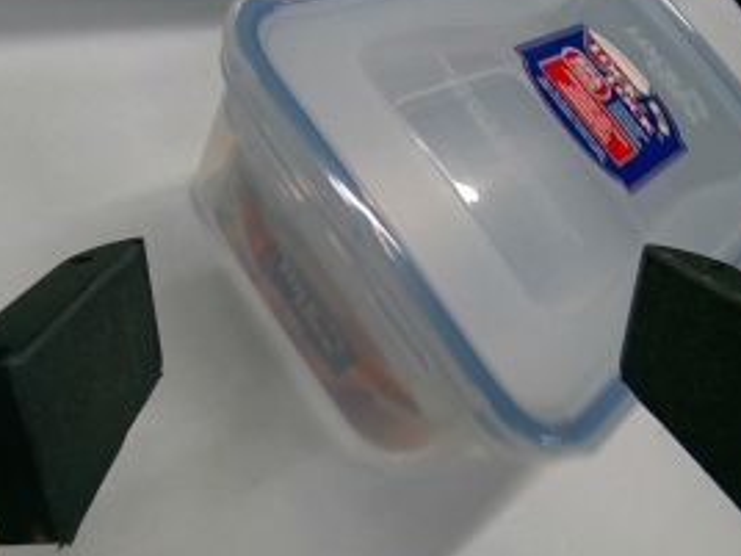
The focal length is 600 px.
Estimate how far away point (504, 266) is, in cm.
13.1
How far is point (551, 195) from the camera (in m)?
0.146
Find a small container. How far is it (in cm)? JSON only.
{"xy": [490, 125], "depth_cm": 14.7}
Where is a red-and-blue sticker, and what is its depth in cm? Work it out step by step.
Location: (598, 92)
Opposite edges: (554, 37), (657, 170)
Span in pixels = √((657 − 554)² + (170 − 37)²) = 168 px
Real span ≈ 4.9 cm
Depth = focal length × real span ÷ span in pixels = 600 × 4.9 ÷ 168 = 17.5 cm
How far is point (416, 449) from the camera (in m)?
0.174
